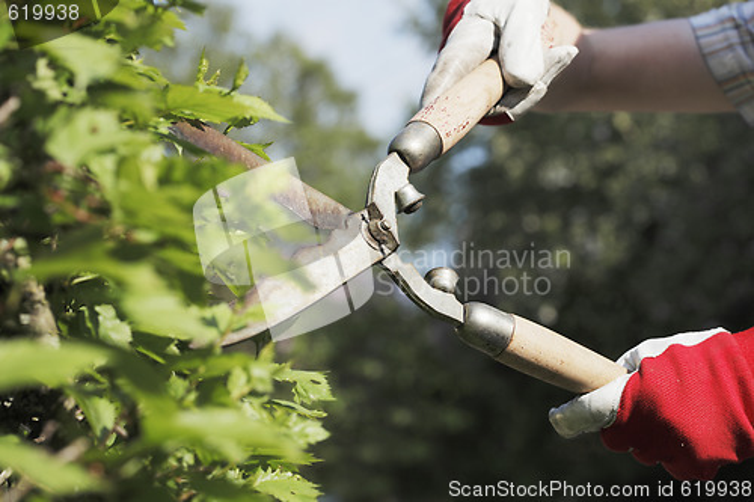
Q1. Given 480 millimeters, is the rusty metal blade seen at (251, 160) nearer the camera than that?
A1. Nope

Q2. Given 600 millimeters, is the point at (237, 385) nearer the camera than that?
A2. Nope

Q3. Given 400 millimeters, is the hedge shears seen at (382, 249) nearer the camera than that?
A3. Nope

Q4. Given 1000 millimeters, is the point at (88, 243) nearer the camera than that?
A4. Yep

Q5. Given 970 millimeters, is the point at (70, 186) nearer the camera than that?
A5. Yep

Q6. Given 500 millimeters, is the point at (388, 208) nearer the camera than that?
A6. Nope

